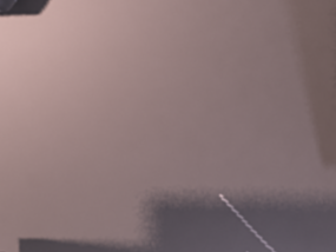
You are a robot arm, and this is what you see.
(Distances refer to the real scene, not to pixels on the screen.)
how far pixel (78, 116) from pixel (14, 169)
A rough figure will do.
2 centimetres.
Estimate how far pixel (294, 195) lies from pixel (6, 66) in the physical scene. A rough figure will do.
7 centimetres.
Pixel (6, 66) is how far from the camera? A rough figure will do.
10 centimetres.
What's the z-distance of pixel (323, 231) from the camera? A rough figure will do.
11 centimetres.
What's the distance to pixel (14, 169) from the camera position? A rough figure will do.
11 centimetres.
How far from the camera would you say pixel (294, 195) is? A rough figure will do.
11 centimetres.
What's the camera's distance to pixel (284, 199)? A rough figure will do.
11 centimetres.
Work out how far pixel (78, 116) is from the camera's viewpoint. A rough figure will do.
10 centimetres.
